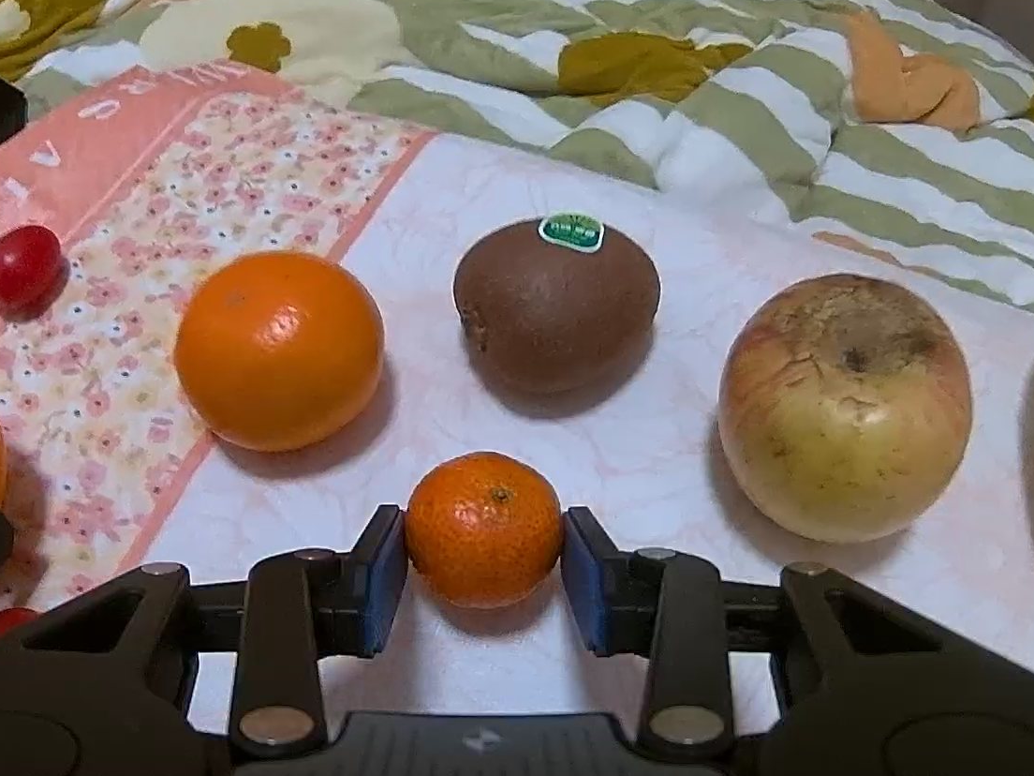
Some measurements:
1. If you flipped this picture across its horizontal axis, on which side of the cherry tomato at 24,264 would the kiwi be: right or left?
right
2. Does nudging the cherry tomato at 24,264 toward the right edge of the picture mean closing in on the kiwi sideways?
yes
